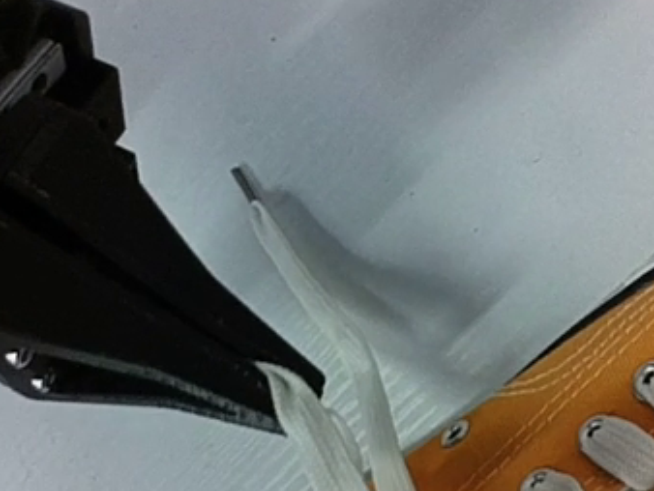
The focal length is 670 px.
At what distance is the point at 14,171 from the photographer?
122mm

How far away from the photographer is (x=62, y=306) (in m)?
0.12

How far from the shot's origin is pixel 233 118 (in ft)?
0.84

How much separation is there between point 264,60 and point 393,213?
0.283 ft

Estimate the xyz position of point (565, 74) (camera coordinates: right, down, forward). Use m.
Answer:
(0.073, -0.054, 0.193)

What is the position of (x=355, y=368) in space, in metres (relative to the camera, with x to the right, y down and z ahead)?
(0.008, 0.038, 0.202)

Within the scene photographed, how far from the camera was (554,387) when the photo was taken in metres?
0.14

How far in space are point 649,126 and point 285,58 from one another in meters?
0.14

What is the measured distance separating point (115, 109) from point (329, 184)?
0.08 m

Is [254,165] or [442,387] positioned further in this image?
[254,165]

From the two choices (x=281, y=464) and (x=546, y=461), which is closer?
(x=546, y=461)

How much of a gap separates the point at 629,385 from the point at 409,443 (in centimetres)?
8.2

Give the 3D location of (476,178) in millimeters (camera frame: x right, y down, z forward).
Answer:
(46, -21, 202)

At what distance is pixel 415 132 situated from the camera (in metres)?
0.22

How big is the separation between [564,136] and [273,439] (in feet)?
0.45

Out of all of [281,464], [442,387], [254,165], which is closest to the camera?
[442,387]

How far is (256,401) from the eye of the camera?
0.13 meters

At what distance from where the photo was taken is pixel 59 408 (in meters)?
0.28

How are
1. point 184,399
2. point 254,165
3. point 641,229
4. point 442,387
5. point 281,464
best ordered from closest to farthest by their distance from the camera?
point 184,399, point 641,229, point 442,387, point 281,464, point 254,165

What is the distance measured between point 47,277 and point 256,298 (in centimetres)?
12.1

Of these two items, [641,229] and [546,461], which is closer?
[546,461]

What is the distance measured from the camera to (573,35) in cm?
19.4

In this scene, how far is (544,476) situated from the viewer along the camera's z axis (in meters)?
0.13
